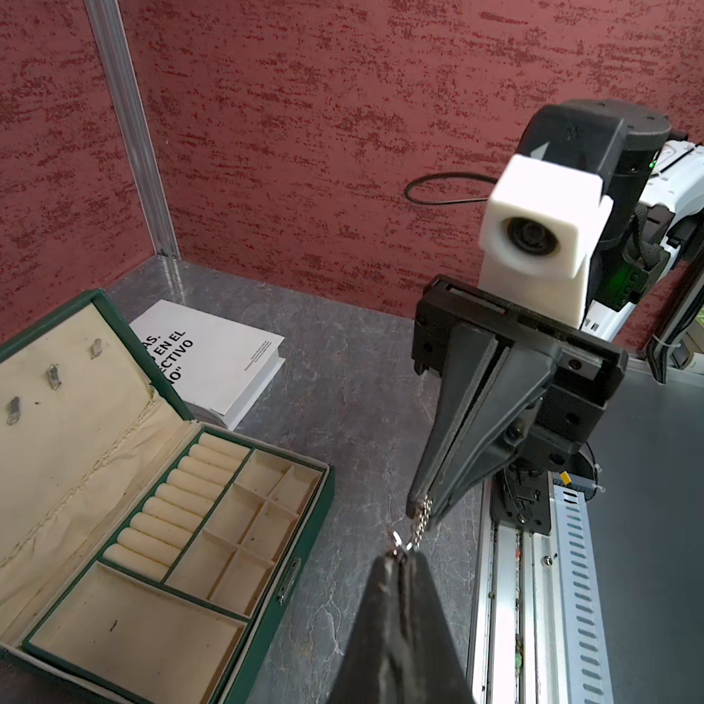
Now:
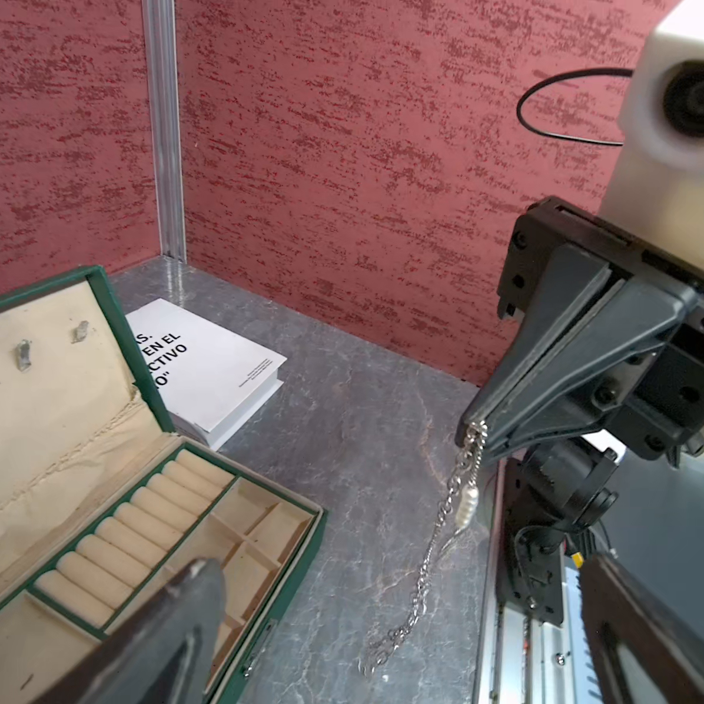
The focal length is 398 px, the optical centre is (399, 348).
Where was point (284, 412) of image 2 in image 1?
[289, 386]
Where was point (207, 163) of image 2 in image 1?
[181, 158]
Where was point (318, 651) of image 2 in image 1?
[341, 578]
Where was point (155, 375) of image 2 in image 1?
[169, 372]
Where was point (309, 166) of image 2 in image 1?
[278, 146]
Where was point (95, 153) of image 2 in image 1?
[74, 170]
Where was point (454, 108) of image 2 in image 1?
[408, 65]
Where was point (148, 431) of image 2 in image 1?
[171, 422]
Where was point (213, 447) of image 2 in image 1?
[230, 427]
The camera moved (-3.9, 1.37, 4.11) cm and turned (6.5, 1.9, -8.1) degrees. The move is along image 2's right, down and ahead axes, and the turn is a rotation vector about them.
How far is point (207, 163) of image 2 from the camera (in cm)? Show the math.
Match in image 1: (181, 158)
Lens distortion: small, but non-square pixels can throw off triangulation
Depth: about 74.5 cm
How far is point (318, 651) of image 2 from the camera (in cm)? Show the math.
Match in image 1: (341, 578)
Lens distortion: small, but non-square pixels can throw off triangulation
Depth: about 34.5 cm
